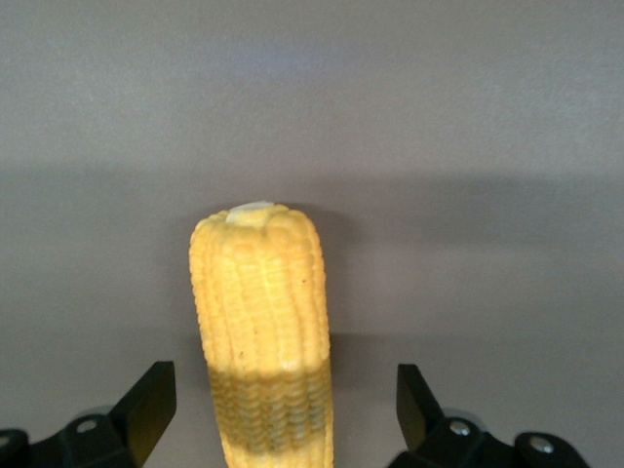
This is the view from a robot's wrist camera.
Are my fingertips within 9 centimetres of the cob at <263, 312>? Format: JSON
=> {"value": true}
